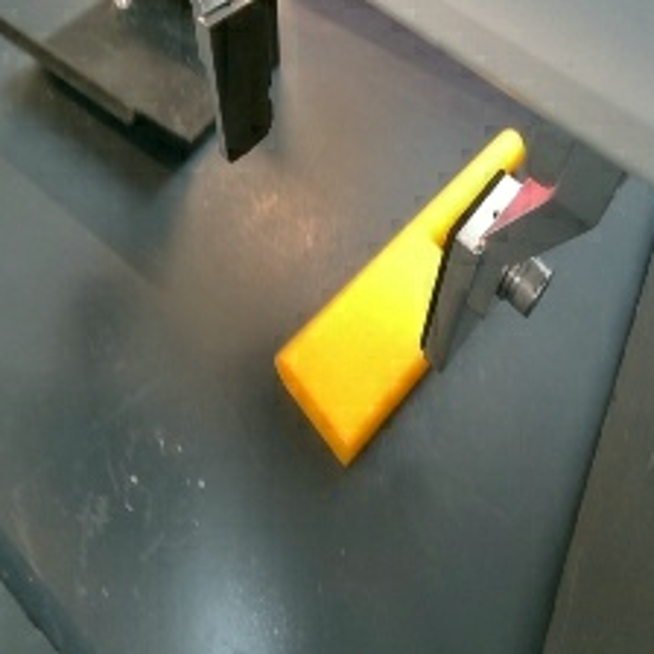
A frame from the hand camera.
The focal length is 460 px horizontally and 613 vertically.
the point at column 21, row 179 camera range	22.2 centimetres
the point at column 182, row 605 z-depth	14.5 centimetres
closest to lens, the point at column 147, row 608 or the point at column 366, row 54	the point at column 147, row 608
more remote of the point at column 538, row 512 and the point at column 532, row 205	the point at column 538, row 512
